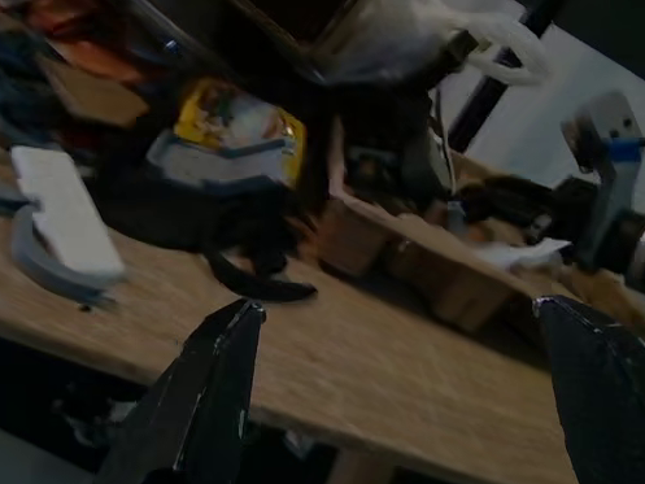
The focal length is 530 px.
more distant: the surface at (27, 271) or the surface at (591, 191):
The surface at (591, 191)
point-to-point distance the surface at (378, 453)–the surface at (113, 217):
0.175 m
depth of the surface at (113, 217):
0.271 m
the surface at (11, 248) or the surface at (473, 466) farther away:
The surface at (473, 466)
farther of the surface at (378, 453) and the surface at (545, 218):
The surface at (545, 218)
distance the surface at (545, 218) to the surface at (473, 466):
0.199 m
